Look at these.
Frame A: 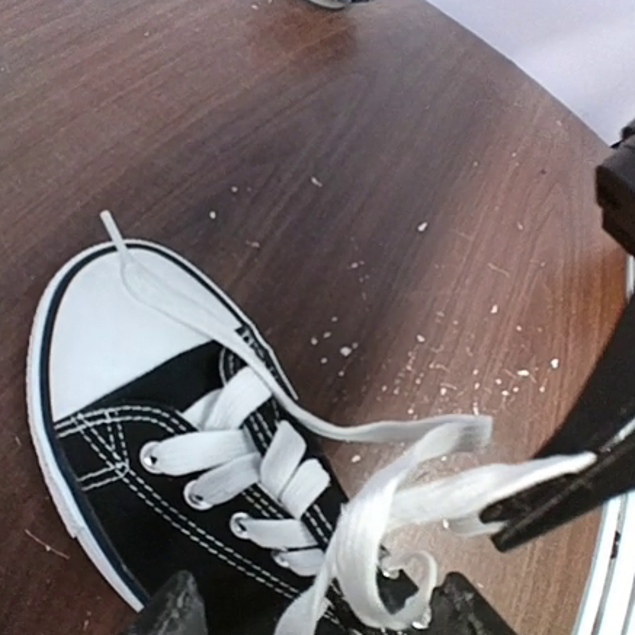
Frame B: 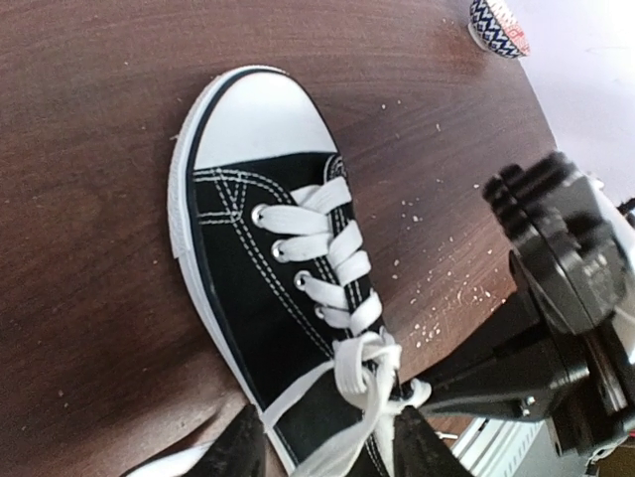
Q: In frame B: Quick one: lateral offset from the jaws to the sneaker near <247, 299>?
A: Left by 3.5 cm.
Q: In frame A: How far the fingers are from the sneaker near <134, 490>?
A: 6.9 cm.
